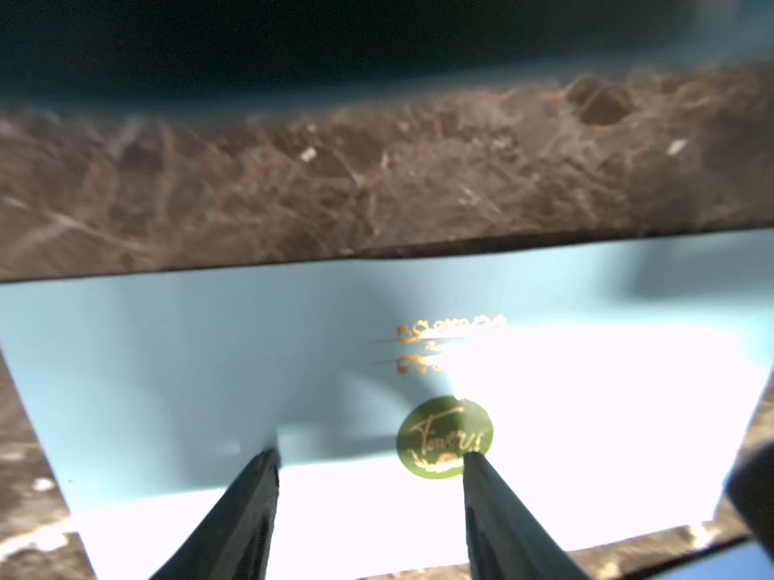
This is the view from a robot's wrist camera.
closest to fingertips between the light blue envelope @ (x=175, y=371) and the round green sticker @ (x=446, y=429): The round green sticker
